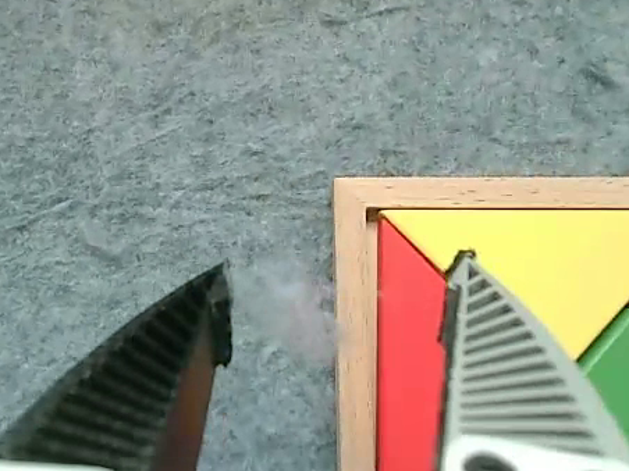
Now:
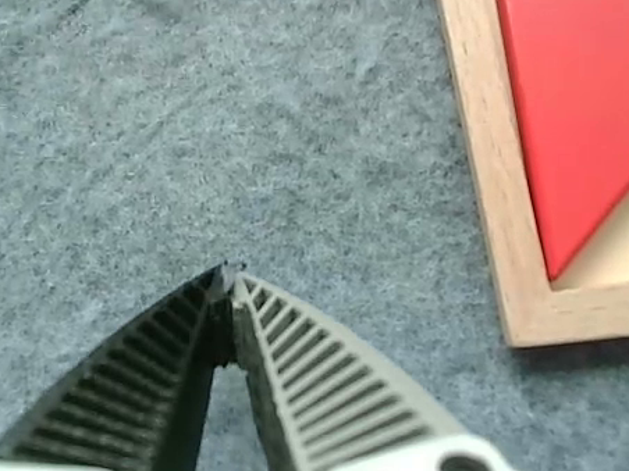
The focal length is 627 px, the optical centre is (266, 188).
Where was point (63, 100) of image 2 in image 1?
[0, 317]
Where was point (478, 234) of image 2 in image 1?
out of view
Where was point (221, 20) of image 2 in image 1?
[156, 274]
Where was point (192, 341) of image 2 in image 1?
on the gripper
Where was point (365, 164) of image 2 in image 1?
[257, 432]
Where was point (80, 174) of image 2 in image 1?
[7, 391]
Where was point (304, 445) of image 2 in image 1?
on the gripper
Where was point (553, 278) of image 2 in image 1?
out of view
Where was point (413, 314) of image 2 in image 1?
out of view
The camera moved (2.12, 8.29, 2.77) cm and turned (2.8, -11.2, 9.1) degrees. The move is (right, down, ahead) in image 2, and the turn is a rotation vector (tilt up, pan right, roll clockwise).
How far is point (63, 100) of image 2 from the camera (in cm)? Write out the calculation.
In image 1: (0, 317)
Lens distortion: small
Corrected for the turn = (0, 317) rotated by (-2.8, 11.2, -9.1) degrees = (157, 370)
Shift in y = 370 - 100 = 270 px
Pixels from centre = 370 - 188 = 182 px
Depth = (focal length * move down - pixels from centre * move ahead) / shift = (627 * 8.29 - 182 * 2.77) / 270 = (5197.83 - 504.14) / 270 = 4693.69 / 270 = 17.4 cm
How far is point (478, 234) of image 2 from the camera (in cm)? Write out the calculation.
In image 1: out of view, so can't triangulate
Depth ≈ 13.9 cm
